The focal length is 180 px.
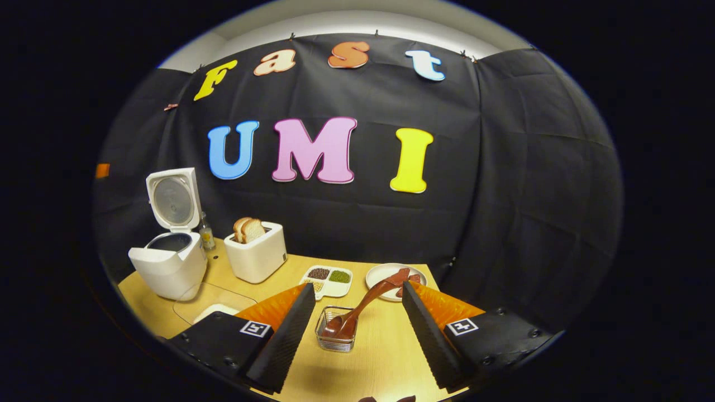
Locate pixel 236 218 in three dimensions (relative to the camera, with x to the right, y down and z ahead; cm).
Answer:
(-60.1, 7.2, 74.1)

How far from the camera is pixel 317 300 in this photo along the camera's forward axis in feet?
1.361

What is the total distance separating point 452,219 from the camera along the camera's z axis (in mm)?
757

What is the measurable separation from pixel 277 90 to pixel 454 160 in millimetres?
881

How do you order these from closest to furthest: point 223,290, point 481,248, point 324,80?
point 223,290
point 324,80
point 481,248

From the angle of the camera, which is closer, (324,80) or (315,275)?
(315,275)

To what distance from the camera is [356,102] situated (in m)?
0.629

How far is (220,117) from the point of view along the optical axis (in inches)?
24.02

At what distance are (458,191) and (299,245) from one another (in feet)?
2.553

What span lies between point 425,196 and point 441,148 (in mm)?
250

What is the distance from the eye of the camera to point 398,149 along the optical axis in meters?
0.680

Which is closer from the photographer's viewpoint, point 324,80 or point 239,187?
point 324,80

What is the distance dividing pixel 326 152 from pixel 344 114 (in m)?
0.197

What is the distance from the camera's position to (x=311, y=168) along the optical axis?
69.6 cm

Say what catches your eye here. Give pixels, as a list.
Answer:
- chopstick holder [337,345]

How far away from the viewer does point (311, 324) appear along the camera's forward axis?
325mm

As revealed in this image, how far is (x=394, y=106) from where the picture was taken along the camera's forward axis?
63.6 centimetres

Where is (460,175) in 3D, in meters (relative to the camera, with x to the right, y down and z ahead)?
(0.465, -0.154, 0.709)
